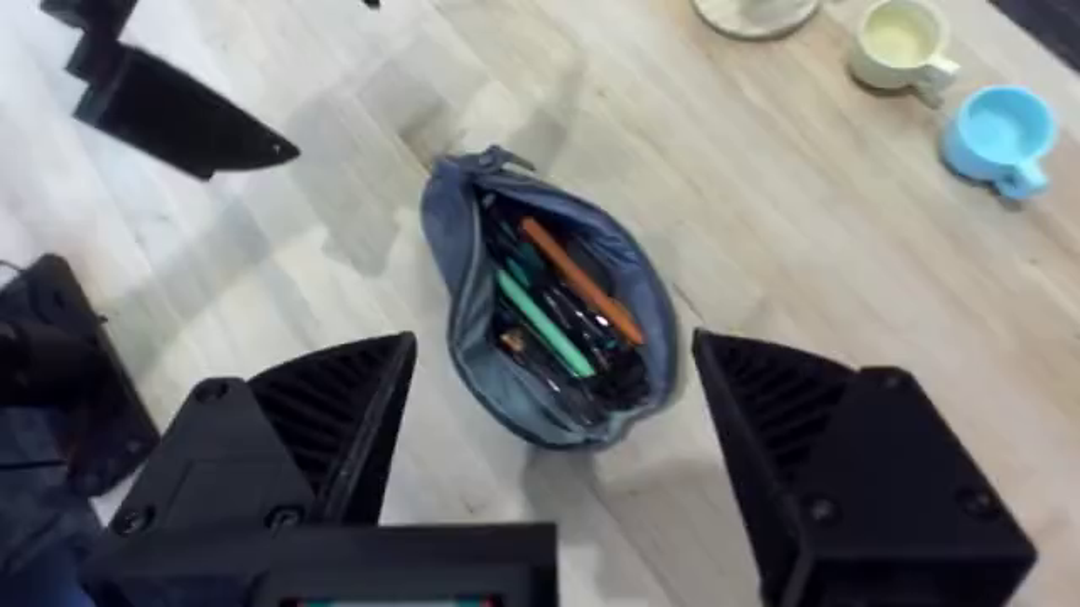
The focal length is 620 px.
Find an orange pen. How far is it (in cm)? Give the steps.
Pixel: (581, 282)
Opposite edges: (522, 222), (642, 342)
Apparent size = √((642 − 522)² + (342 − 222)²) = 170 px
Real size ≈ 11.4 cm
Depth = focal length × real size ÷ apparent size = 620 × 11.4 ÷ 170 = 41.6 cm
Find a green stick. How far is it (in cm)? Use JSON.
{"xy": [544, 326], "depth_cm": 40.8}
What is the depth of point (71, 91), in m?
0.564
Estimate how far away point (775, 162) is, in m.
0.450
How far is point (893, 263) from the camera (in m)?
0.421
